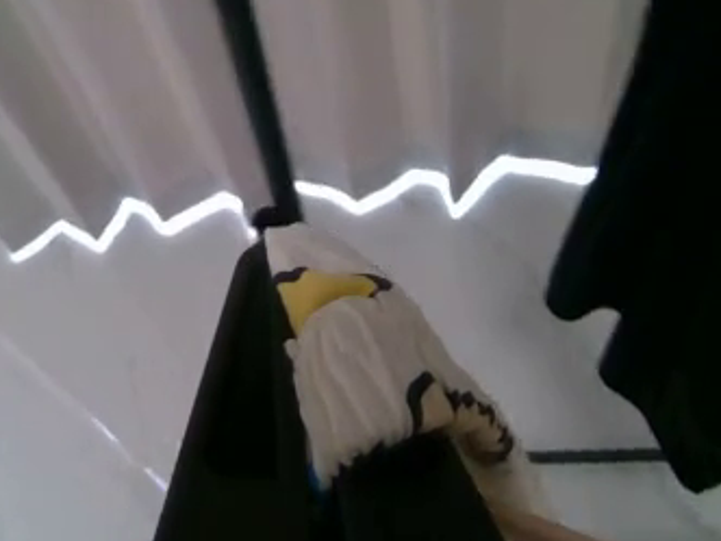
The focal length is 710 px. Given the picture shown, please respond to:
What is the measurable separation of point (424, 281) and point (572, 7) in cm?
50.1

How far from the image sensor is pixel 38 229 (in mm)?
1409

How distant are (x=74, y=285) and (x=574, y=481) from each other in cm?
95.6

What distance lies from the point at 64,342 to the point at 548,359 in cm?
87.4

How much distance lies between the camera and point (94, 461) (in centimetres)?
116.4

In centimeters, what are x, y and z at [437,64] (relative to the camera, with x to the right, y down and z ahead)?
(11.9, -33.1, 117.3)

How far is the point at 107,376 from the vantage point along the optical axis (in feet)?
4.083

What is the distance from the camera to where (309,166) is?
1.354 meters

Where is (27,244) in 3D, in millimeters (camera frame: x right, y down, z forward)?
(-697, -55, 1384)

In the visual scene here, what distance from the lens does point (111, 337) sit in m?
1.283

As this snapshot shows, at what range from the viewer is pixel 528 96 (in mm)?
1317

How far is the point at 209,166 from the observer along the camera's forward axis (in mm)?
1367

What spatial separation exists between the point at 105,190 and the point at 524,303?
2.717 feet

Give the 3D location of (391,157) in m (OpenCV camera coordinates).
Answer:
(0.055, -0.216, 1.382)

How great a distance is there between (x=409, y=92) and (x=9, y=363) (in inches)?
35.41

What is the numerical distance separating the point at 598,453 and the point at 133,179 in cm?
94.7

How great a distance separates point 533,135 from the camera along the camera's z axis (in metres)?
1.395

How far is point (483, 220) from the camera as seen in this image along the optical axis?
1388 millimetres
